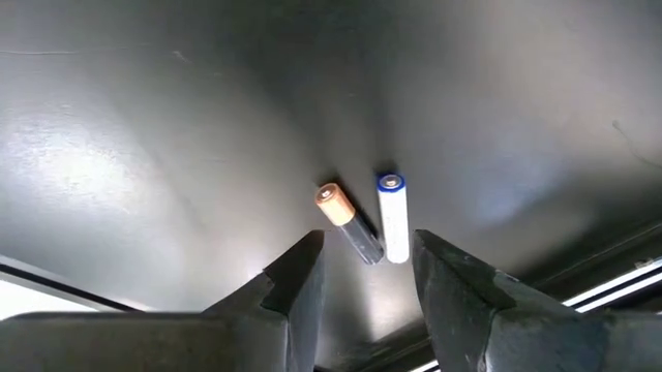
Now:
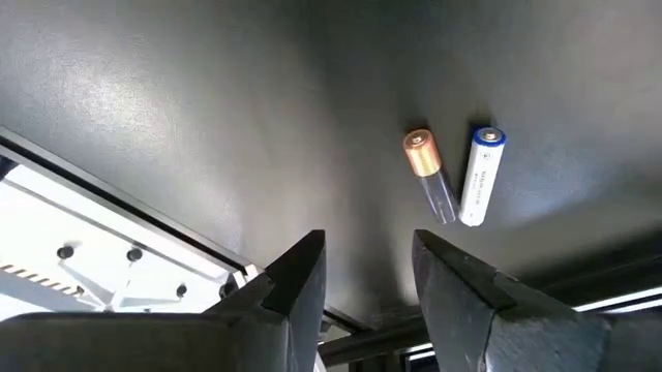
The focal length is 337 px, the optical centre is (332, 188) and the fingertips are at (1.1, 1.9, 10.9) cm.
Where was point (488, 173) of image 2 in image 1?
[398, 215]
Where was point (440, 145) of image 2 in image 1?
[353, 194]
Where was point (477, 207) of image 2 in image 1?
[396, 246]
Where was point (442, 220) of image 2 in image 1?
[370, 262]
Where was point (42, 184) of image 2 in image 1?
out of view
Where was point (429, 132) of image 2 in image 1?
[337, 185]
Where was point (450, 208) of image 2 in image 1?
[374, 249]
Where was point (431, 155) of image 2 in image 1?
[343, 205]
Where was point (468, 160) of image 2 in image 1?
[379, 205]
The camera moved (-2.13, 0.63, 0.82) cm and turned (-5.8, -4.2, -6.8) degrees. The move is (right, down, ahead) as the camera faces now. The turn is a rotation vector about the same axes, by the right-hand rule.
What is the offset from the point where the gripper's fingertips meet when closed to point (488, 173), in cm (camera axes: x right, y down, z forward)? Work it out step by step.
In image 1: (398, 215)
Lens distortion: small
With the camera's turn undone = (398, 215) rotated by (5.8, 4.2, 6.8) degrees = (422, 190)
Parallax in x = 422 - 488 = -66 px
Pixels from centre = 422 - 332 = 90 px
Depth = (focal length * move right - pixels from centre * move ahead) / parallax = (337 * (-2.13) - 90 * 0.82) / (-66) = (-717.81 - 73.8) / (-66) = -791.61 / (-66) = 12.0 cm
Right of the camera = (x - centre x) * depth / focal length = (488 - 332) * 12.0 / 337 = 5.6 cm
Down from the camera = (y - centre y) * depth / focal length = (173 - 188) * 12.0 / 337 = -0.5 cm
From the fingertips = (right, down, depth) - fingertips = (5.6, -0.5, 12.0) - (1.1, 1.9, 10.9) = (4.5, -2.4, 1.1) cm
Between the fingers? no
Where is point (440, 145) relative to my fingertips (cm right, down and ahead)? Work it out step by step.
In image 1: (353, 194)
Lens distortion: small
With the camera's turn undone = (353, 194) rotated by (5.8, 4.2, 6.8) degrees = (379, 164)
Parallax in x = 379 - 440 = -61 px
Pixels from centre = 379 - 332 = 47 px
Depth = (focal length * move right - pixels from centre * move ahead) / parallax = (337 * (-2.13) - 47 * 0.82) / (-61) = (-717.81 - 38.54) / (-61) = -756.35 / (-61) = 12.4 cm
Right of the camera = (x - centre x) * depth / focal length = (440 - 332) * 12.4 / 337 = 4.0 cm
Down from the camera = (y - centre y) * depth / focal length = (145 - 188) * 12.4 / 337 = -1.6 cm
From the fingertips = (right, down, depth) - fingertips = (4.0, -1.6, 12.4) - (1.1, 1.9, 10.9) = (2.9, -3.5, 1.5) cm
Between the fingers? no
